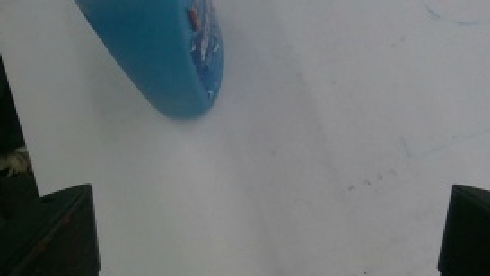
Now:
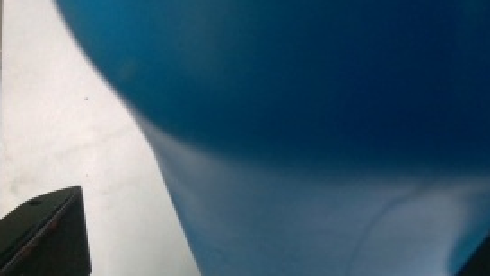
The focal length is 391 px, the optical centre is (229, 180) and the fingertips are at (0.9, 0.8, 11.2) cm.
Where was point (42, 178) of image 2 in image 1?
[19, 1]
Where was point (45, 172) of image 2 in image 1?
out of view
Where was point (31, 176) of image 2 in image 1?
out of view
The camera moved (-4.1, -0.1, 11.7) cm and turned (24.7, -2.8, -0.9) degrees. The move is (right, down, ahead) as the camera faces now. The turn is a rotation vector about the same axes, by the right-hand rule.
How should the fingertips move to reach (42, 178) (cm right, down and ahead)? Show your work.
Match in image 1: (19, 1)
Lens distortion: small, but the point shifts too little to triangulate reliably
Estimated depth ≈ 21.2 cm
Right of the camera = (x − centre x) × depth ÷ focal length = (42 − 229) × 21.2 ÷ 391 = -10.1 cm
Down from the camera = (y − centre y) × depth ÷ focal length = (178 − 180) × 21.2 ÷ 391 = -0.1 cm
Offset = (right, down, depth) − fingertips = (-10.1, -0.1, 21.2) − (0.9, 0.8, 11.2) = (-11.0, -0.9, 10.0) cm
Between the fingers? no
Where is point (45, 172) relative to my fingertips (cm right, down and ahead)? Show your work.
Match in image 1: out of view, so can't triangulate
Estimated depth ≈ 21.4 cm
Right of the camera = (x − centre x) × depth ÷ focal length = (45 − 229) × 21.4 ÷ 391 = -10.1 cm
Down from the camera = (y − centre y) × depth ÷ focal length = (172 − 180) × 21.4 ÷ 391 = -0.4 cm
Offset = (right, down, depth) − fingertips = (-10.1, -0.4, 21.4) − (0.9, 0.8, 11.2) = (-11.0, -1.2, 10.2) cm
Between the fingers? no
